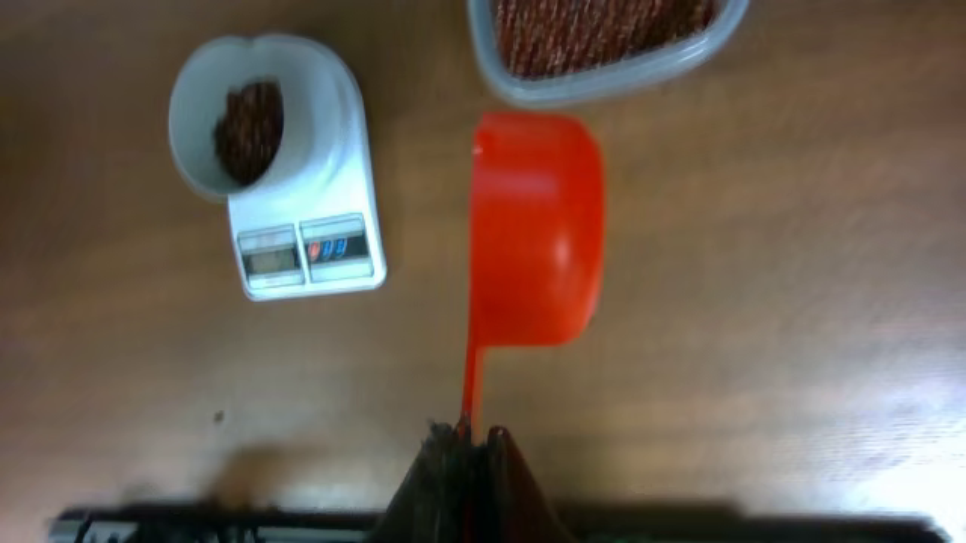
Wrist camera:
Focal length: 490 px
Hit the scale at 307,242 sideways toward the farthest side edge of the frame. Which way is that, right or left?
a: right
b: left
a
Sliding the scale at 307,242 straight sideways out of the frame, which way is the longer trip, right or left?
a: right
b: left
a
